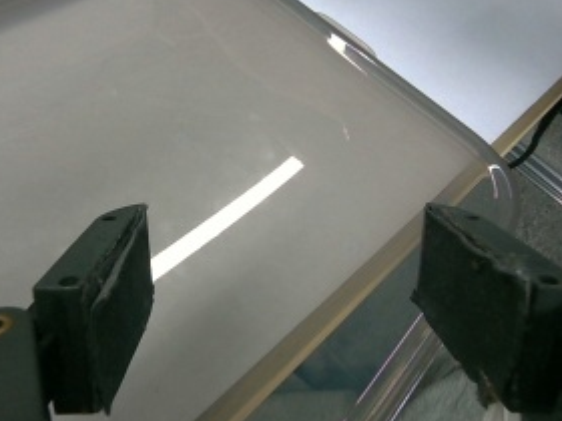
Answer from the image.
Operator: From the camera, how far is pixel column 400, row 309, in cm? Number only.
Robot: 15.8
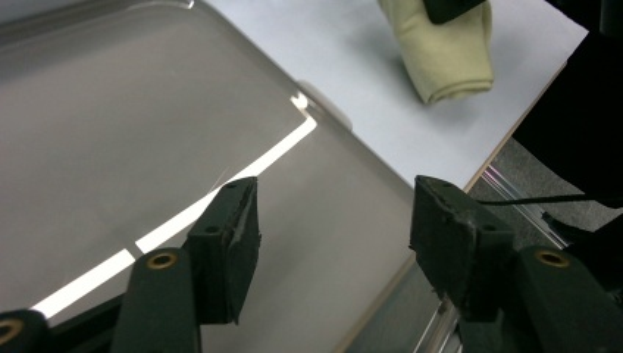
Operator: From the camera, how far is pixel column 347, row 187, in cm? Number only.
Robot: 16.4
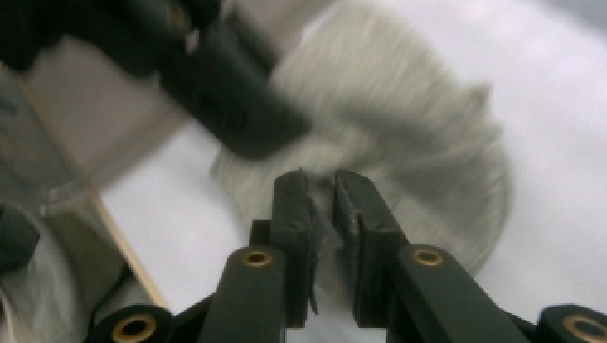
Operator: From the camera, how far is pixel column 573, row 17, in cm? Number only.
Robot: 15.3
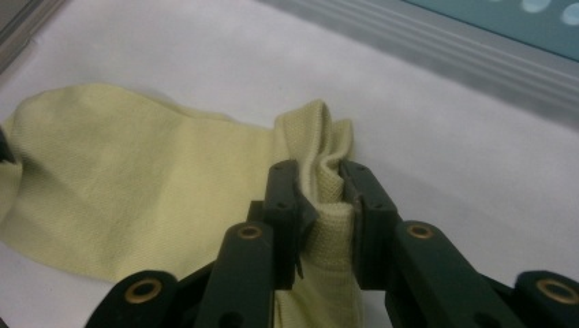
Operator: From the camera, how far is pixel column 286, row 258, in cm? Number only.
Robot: 7.6
